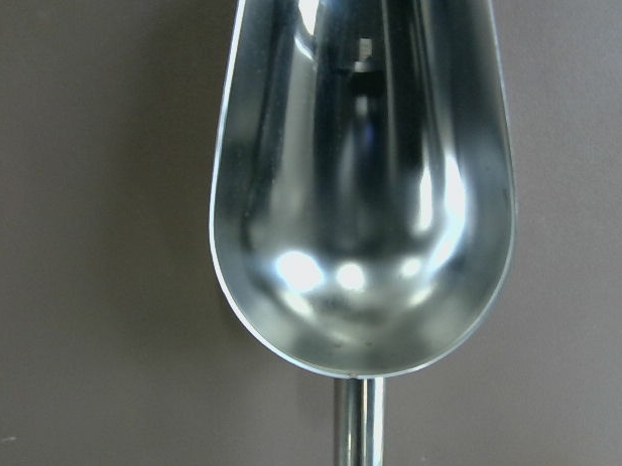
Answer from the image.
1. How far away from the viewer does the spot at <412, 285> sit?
15.0 centimetres
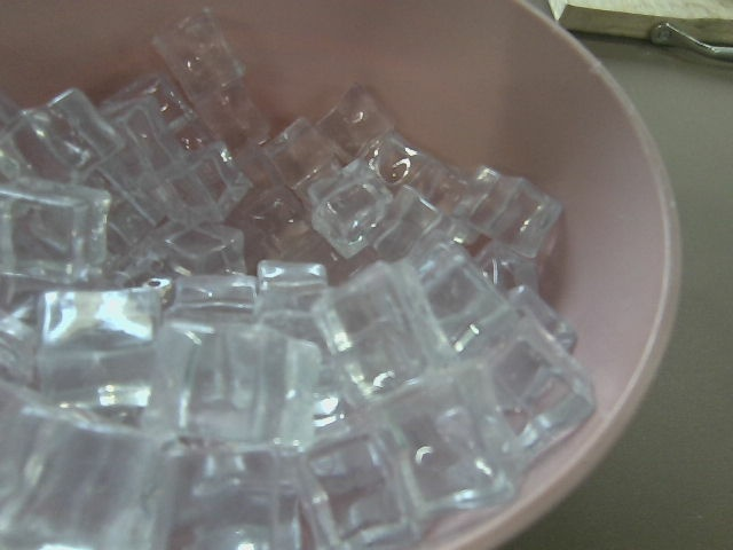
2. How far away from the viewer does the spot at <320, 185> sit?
21.4 centimetres
